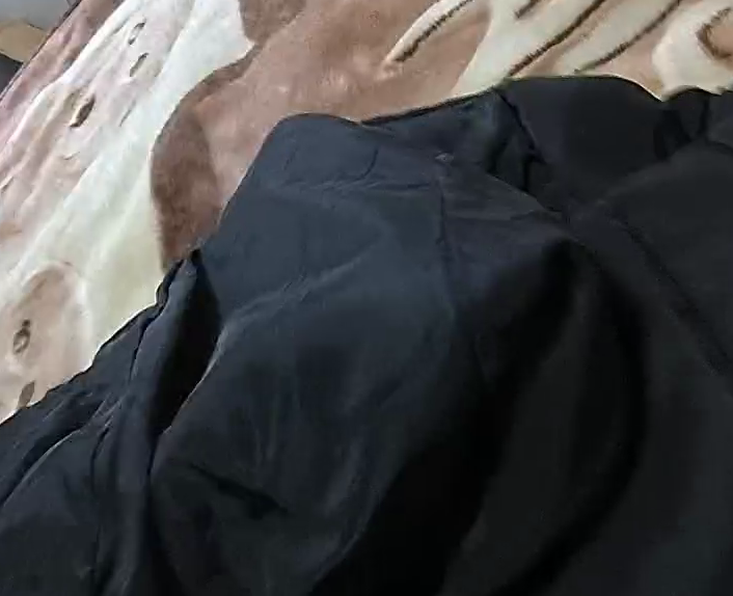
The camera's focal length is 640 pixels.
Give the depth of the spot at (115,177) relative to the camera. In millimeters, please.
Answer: Depth: 515 millimeters.
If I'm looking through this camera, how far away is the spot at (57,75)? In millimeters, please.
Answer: About 840 millimeters.
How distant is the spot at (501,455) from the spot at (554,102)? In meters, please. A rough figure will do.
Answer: Roughly 0.13 meters in a straight line.
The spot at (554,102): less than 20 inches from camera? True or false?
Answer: True
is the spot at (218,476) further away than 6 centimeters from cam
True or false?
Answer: True
